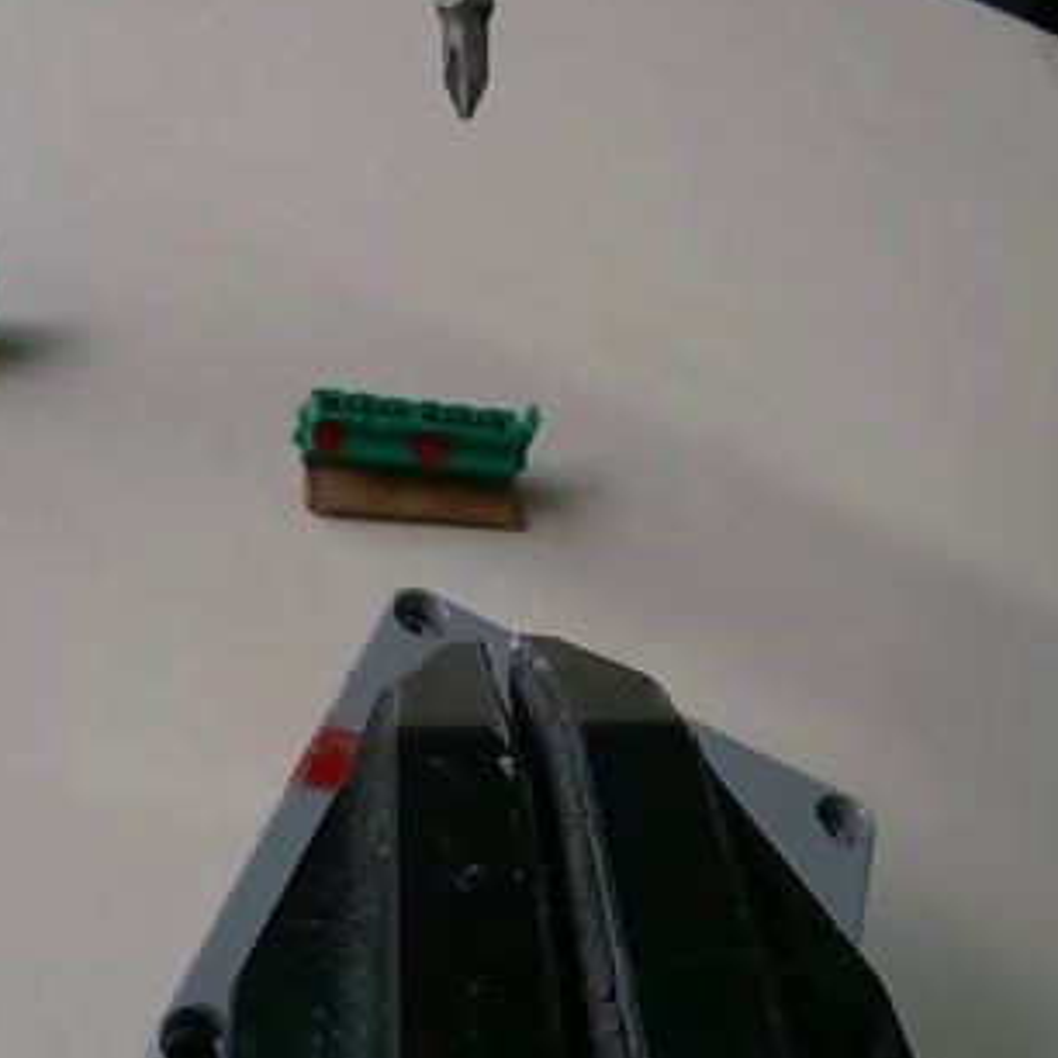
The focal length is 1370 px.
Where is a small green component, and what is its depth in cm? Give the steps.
Pixel: (347, 430)
Edges: (295, 424), (525, 448)
Apparent span = √((525 − 295)² + (448 − 424)²) = 231 px
Physical span ≈ 4.7 cm
Distance = focal length × physical span ÷ apparent span = 1370 × 4.7 ÷ 231 = 27.9 cm
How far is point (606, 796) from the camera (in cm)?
7.1
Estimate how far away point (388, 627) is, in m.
0.183
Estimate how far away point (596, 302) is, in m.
0.340
